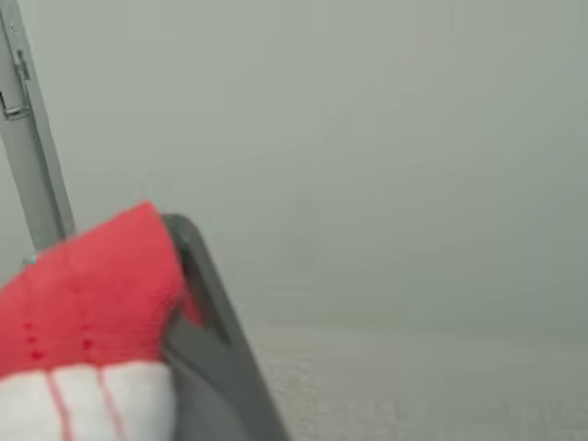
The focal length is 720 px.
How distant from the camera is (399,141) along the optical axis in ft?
2.085

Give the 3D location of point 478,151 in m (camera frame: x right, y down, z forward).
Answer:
(0.144, -0.056, 0.620)

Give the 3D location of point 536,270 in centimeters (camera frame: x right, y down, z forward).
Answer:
(19.5, 4.0, 65.2)

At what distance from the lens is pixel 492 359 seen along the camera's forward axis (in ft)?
1.327

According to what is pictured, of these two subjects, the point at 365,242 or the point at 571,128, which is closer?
the point at 571,128

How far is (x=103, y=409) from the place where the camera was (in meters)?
0.071

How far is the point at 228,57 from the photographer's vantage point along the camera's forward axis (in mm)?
643

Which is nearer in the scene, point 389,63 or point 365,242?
point 389,63

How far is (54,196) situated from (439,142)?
1.359 ft

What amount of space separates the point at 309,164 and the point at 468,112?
0.139m

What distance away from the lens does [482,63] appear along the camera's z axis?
1.929 ft

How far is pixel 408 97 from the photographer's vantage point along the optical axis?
616 millimetres

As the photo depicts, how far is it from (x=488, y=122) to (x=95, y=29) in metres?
0.360

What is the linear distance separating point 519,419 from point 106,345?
0.310m

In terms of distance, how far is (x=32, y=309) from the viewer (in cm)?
8.2

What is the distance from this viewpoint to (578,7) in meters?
0.552

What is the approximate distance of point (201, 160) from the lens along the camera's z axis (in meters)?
0.700

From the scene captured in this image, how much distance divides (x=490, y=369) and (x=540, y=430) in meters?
0.049

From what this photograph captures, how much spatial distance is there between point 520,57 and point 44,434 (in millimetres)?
563

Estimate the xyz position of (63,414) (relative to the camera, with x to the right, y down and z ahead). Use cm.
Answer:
(-2.3, 2.0, 7.0)
